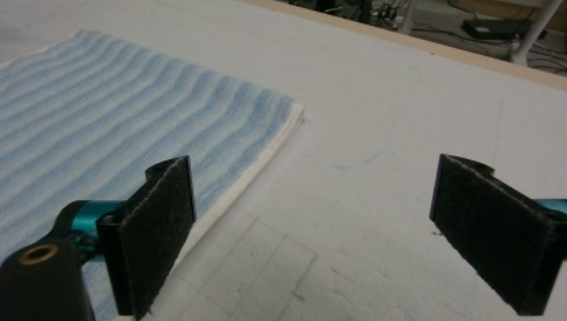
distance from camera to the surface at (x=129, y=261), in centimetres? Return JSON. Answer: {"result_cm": 6.5}
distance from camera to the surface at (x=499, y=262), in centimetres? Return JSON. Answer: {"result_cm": 7.3}
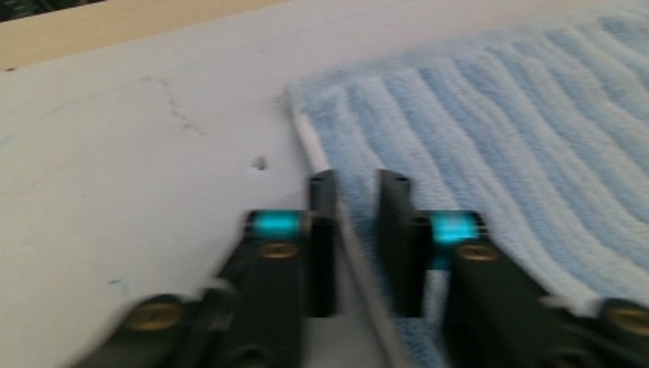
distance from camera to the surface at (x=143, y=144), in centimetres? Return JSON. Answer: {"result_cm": 12.8}
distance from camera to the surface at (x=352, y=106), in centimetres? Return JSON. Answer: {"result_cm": 14.2}
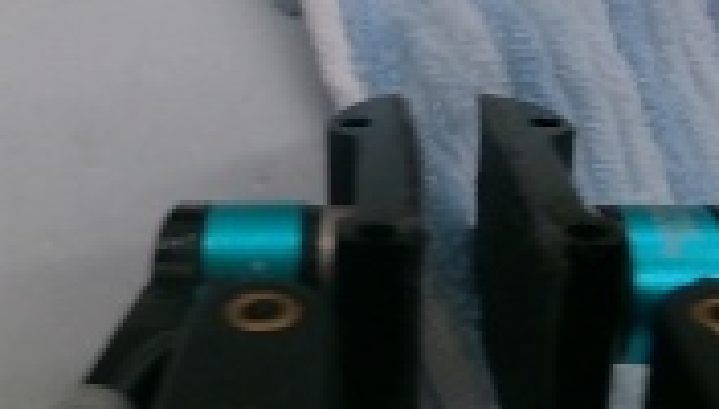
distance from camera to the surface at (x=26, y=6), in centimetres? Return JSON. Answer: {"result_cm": 12.1}
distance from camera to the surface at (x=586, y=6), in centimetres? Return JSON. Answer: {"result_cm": 12.7}
